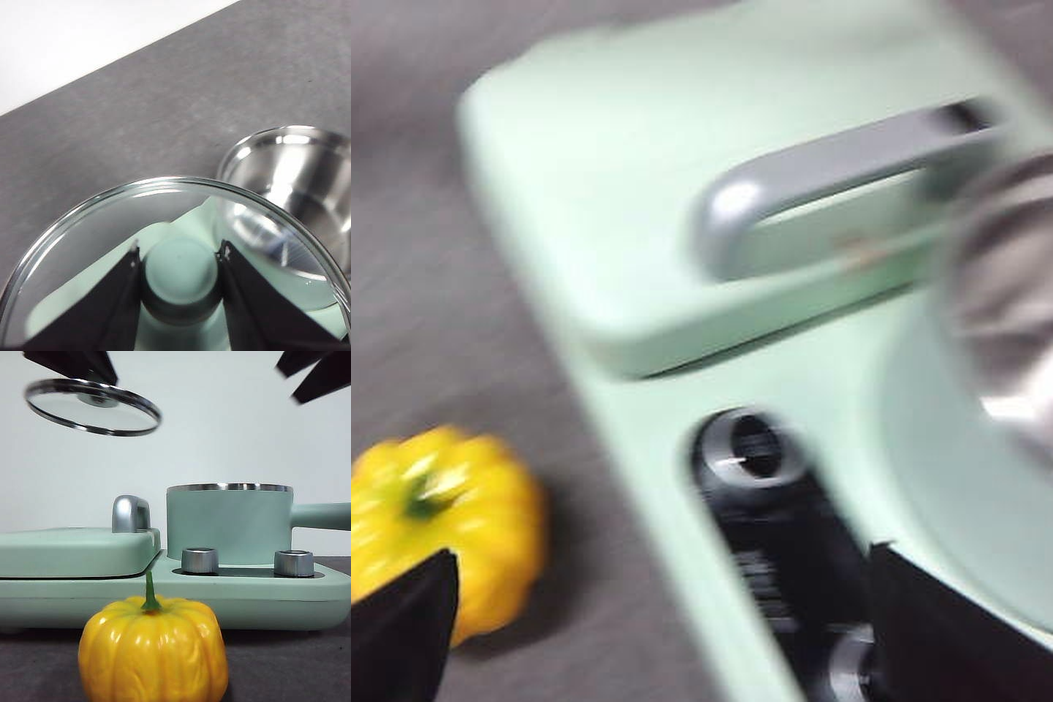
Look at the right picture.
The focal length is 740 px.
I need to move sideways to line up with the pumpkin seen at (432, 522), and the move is 8.4 cm to the left.
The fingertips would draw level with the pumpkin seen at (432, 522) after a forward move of 13.1 cm.
